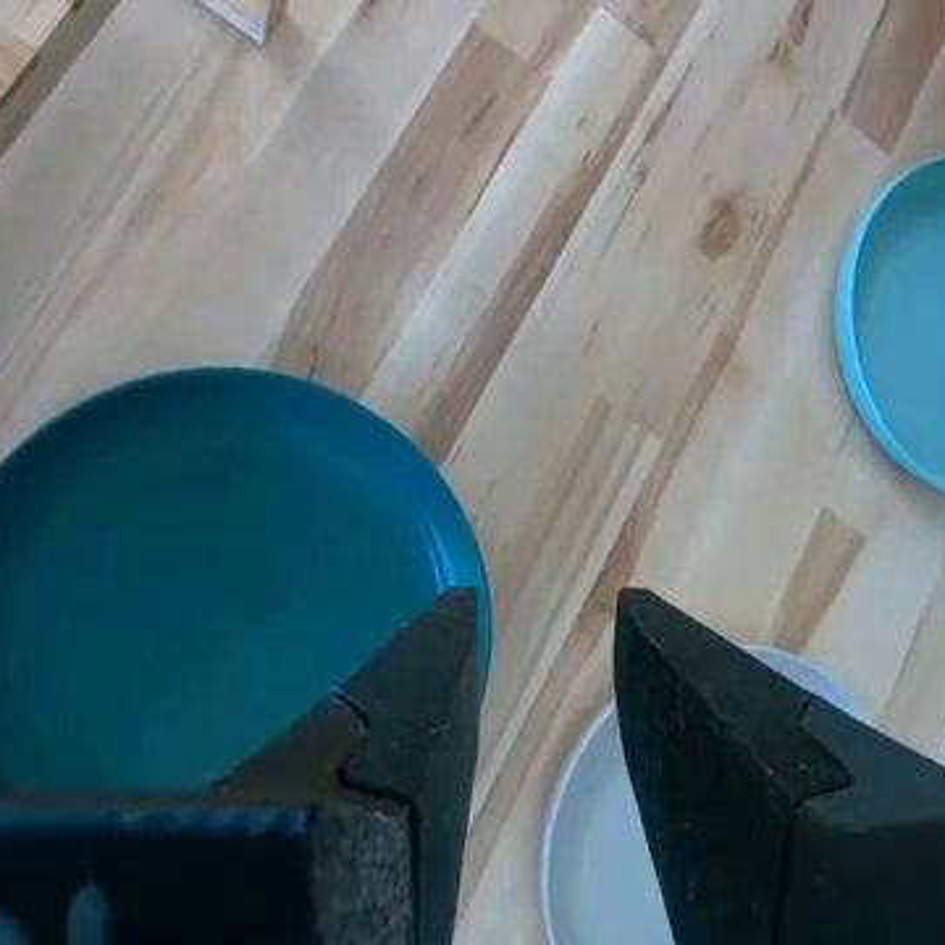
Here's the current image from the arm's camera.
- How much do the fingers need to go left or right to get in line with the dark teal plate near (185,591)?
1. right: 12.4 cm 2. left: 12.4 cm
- 2. left: 12.4 cm
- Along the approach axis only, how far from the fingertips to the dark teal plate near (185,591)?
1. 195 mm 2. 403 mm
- 1. 195 mm
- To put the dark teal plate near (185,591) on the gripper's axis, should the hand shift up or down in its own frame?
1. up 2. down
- 2. down
